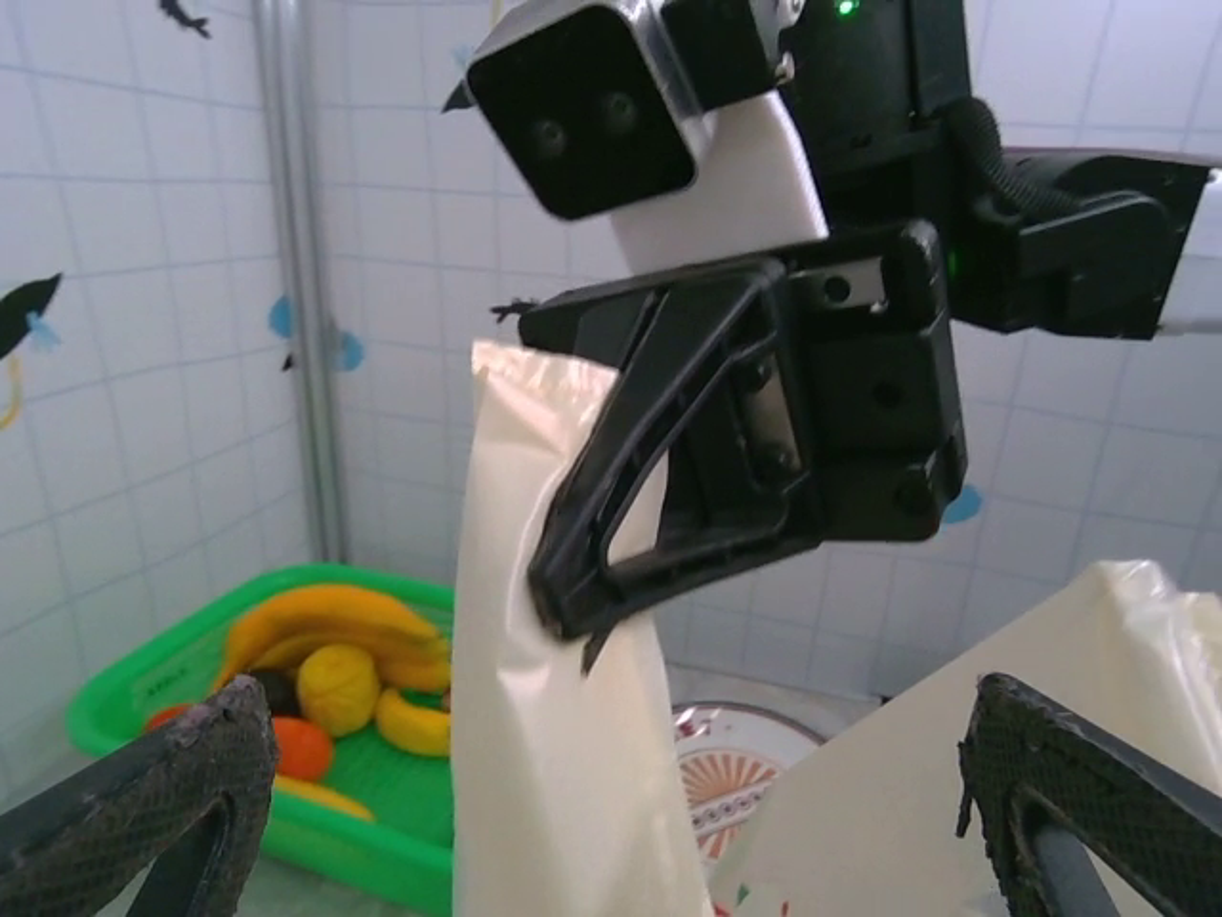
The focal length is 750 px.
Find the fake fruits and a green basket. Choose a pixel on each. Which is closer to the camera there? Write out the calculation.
Fake fruits: pixel (344, 658), depth ≈ 62.6 cm
Green basket: pixel (365, 851), depth ≈ 42.7 cm
Depths: 42.7 < 62.6
Closer: green basket
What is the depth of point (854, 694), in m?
0.796
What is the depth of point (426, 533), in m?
0.893
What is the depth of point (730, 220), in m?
0.172
